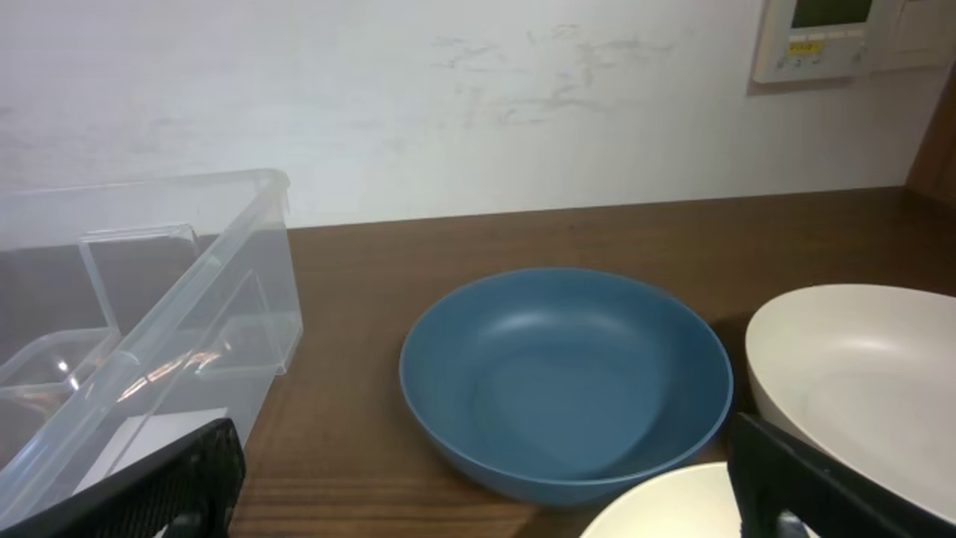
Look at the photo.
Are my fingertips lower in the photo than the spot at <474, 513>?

No.

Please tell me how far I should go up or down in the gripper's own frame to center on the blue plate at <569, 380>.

14.2 cm down.

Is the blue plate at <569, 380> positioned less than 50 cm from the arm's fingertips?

Yes.

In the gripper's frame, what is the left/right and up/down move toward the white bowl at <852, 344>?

26.6 cm right; 11.9 cm down.

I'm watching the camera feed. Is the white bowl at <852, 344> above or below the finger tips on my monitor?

Above.

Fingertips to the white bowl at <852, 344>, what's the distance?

36.3 cm.

